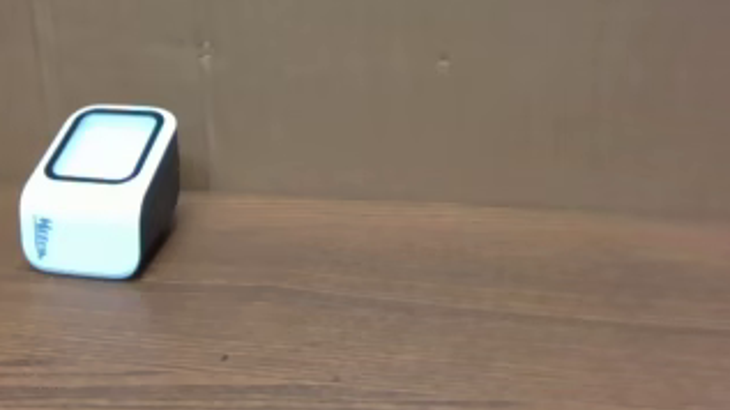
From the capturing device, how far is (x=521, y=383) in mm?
418

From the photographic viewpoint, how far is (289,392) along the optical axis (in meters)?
0.40

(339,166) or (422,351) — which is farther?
(339,166)

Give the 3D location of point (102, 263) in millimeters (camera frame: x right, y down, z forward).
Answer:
(-181, 40, 496)

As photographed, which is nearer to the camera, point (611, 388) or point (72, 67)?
point (611, 388)

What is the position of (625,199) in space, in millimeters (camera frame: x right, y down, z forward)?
(203, -4, 616)

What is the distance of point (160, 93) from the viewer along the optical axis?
62.0 centimetres

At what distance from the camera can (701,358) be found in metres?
0.45

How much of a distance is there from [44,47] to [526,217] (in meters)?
0.43

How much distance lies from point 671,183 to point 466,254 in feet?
0.59

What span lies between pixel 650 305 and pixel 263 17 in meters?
0.35

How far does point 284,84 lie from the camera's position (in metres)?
0.61

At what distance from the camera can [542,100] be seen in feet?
1.95

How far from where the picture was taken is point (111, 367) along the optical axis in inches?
16.27

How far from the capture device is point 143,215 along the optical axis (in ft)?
1.62

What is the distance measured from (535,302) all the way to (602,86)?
19.0 centimetres

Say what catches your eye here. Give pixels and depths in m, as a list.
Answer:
- brown cardboard wall (519, 8): 0.570 m
- scanner (100, 194): 0.486 m

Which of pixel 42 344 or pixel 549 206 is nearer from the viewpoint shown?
pixel 42 344
